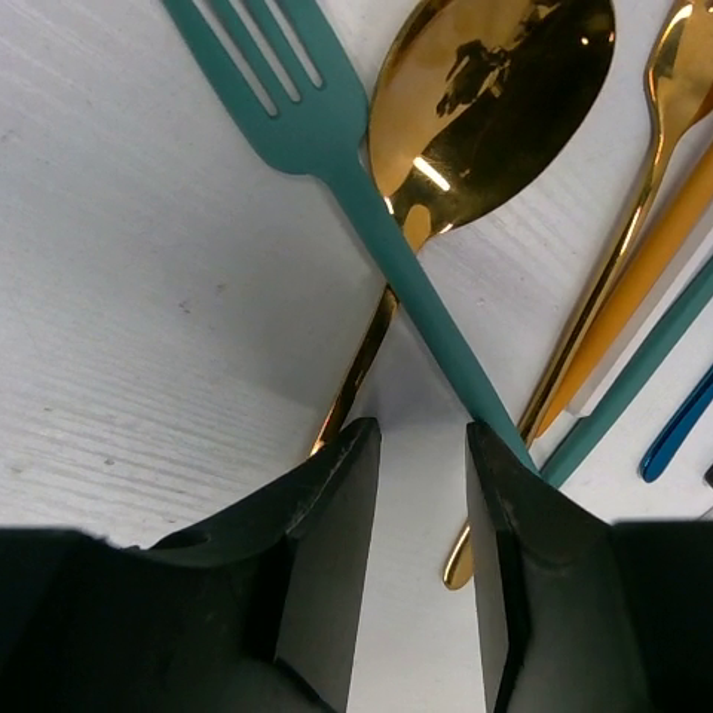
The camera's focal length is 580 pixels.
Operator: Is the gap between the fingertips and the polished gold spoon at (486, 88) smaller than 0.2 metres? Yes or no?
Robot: yes
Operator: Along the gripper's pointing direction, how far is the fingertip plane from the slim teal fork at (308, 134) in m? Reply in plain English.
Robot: The remaining forward travel before the fingers are even with the slim teal fork at (308, 134) is 0.016 metres.
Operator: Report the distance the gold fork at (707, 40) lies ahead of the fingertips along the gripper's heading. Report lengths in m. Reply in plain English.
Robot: The gripper's remaining advance to be level with the gold fork at (707, 40) is 0.047 metres.
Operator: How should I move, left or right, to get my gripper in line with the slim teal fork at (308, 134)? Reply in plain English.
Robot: To line up with the slim teal fork at (308, 134), the gripper must shift left.
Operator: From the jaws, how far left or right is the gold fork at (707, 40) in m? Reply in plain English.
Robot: The off-center distance of the gold fork at (707, 40) from the gripper centerline is 0.060 metres to the right.
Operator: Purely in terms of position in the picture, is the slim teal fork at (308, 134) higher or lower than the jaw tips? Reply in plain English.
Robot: The slim teal fork at (308, 134) is higher in the picture.
